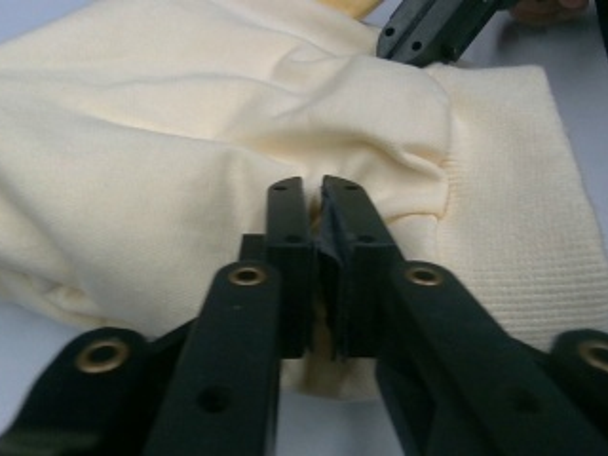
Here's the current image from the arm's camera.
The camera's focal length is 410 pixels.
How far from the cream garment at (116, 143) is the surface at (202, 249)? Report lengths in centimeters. 3 cm
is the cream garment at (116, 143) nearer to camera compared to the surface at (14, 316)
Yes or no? yes
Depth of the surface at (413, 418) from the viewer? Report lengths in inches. 3 in
